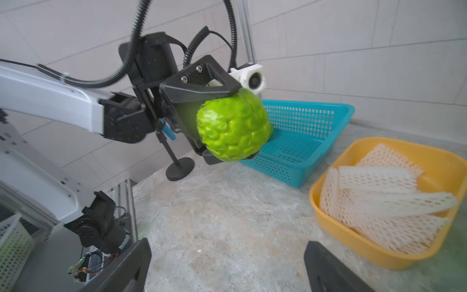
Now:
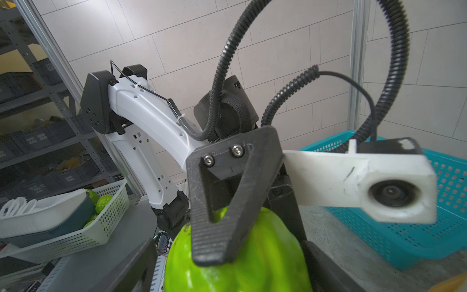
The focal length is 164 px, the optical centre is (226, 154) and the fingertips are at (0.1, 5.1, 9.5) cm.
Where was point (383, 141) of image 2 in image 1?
[244, 65]
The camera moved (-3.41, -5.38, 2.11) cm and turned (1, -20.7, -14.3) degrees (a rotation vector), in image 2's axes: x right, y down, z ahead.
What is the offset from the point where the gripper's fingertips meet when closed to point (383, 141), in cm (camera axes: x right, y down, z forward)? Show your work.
Match in image 1: (244, 65)
Lens distortion: small, but non-square pixels can throw off triangulation
Depth by eye ≈ 11.9 cm
Right of the camera = (x − centre x) × depth ÷ focal length = (383 − 226) × 11.9 ÷ 164 = 11.4 cm
Down from the camera = (y − centre y) × depth ÷ focal length = (141 − 154) × 11.9 ÷ 164 = -0.9 cm
From the fingertips = (right, down, depth) − fingertips = (11.4, -0.9, 11.9) − (0.1, 5.1, 9.5) = (11.3, -6.0, 2.4) cm
Between the fingers? no
